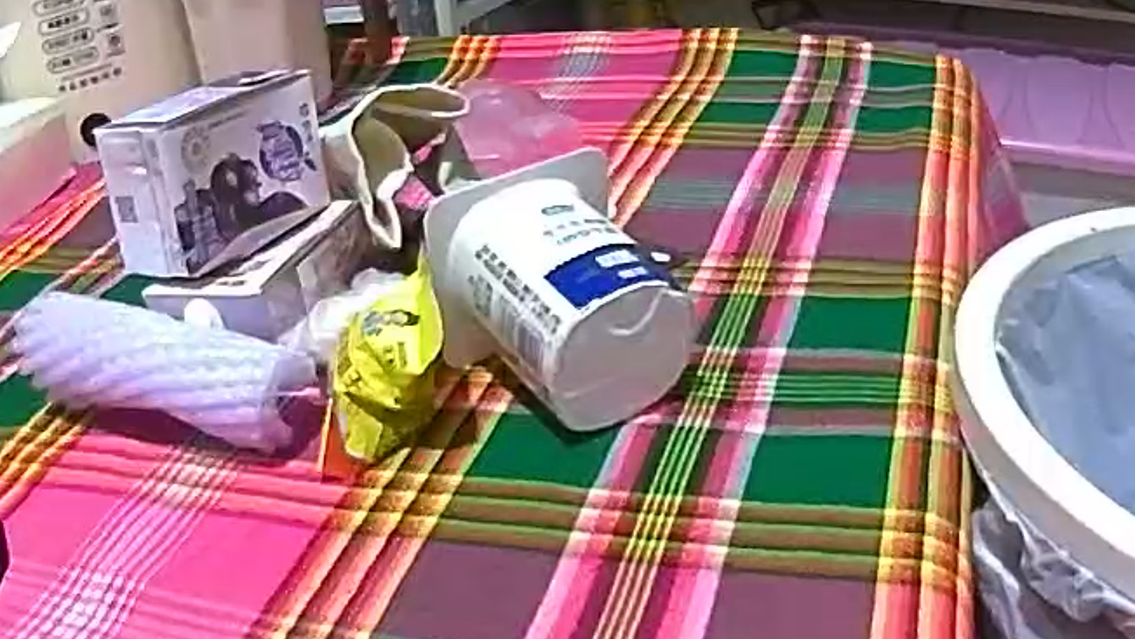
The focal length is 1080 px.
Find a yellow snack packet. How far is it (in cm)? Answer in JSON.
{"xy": [385, 361], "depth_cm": 28.0}
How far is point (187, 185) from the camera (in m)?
0.295
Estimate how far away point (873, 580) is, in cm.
24.7
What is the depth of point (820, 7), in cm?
132.8
